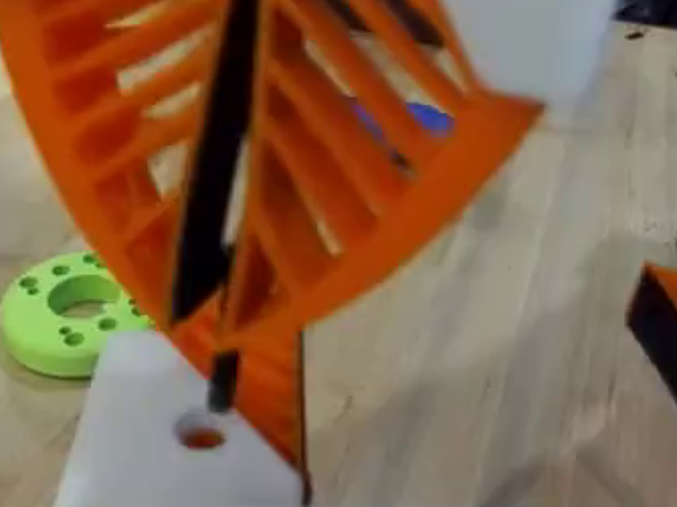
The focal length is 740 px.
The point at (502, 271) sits 479 mm from the camera.
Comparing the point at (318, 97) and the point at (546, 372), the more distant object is the point at (546, 372).
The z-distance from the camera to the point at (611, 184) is 581 mm.
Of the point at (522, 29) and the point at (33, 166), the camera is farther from the point at (33, 166).
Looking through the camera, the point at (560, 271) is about 485 mm away.
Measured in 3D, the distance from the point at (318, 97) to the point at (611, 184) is 518 mm.
